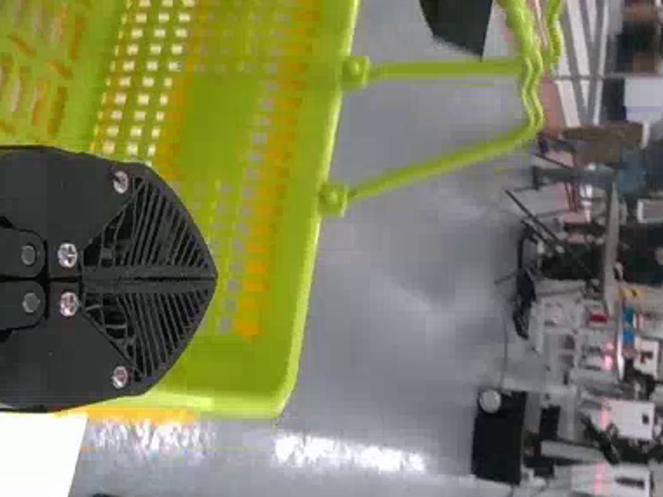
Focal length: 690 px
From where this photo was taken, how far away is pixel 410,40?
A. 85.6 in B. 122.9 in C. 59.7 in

B

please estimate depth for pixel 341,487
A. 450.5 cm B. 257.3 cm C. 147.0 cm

B

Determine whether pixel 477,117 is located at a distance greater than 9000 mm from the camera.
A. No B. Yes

A

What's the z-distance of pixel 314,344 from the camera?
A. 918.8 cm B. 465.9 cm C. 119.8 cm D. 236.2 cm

D

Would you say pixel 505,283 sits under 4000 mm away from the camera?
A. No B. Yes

A

